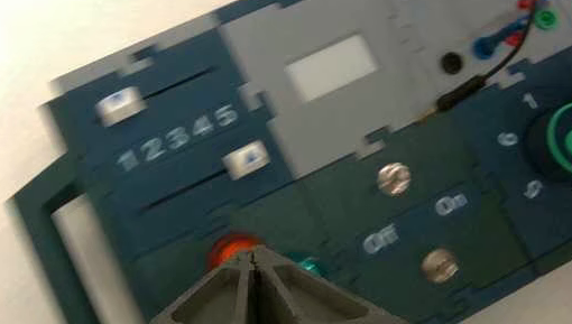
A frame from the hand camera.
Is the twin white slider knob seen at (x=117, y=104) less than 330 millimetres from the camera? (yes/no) Yes
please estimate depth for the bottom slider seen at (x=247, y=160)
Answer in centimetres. Approx. 26.5 centimetres
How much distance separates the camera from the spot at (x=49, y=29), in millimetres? Approx. 349 millimetres
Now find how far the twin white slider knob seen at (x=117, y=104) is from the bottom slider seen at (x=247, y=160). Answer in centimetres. Approx. 7.6 centimetres
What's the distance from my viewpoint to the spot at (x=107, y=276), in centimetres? Approx. 30.0 centimetres
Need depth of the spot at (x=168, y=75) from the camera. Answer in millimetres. Approx. 270 millimetres
